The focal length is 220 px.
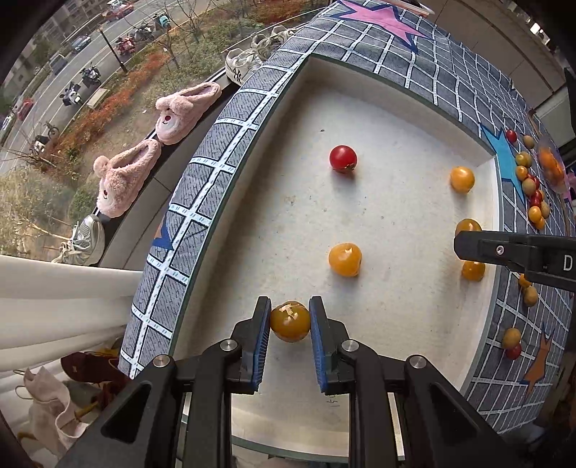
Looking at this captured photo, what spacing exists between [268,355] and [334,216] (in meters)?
0.106

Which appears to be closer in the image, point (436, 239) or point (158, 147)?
point (436, 239)

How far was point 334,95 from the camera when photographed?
0.172 m

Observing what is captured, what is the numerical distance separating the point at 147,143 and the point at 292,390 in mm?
701

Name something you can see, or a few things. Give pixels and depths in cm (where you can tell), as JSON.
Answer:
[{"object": "dark amber cherry tomato", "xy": [290, 321], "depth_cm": 11.1}, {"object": "curtain", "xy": [54, 288]}, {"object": "red tomato", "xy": [343, 158], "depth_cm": 14.2}, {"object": "white tray", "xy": [396, 324], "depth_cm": 14.3}]

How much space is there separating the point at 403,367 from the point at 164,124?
0.711 m

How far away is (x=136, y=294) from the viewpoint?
14.1 cm

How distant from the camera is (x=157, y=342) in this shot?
0.438 feet

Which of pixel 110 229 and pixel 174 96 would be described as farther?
pixel 110 229

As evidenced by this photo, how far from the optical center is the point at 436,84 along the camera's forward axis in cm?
19.3

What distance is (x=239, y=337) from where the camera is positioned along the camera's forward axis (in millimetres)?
87

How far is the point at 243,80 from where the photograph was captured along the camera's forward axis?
0.550 m

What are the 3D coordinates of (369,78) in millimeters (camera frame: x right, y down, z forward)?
(69, -148, 145)

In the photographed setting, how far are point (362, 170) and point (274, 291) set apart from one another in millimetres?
111

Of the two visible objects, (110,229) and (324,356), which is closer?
(324,356)

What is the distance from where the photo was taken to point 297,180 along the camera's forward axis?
15.5 centimetres

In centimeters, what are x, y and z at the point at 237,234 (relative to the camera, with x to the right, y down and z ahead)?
(-3.6, -0.7, 14.6)

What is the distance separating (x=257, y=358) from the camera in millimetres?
76
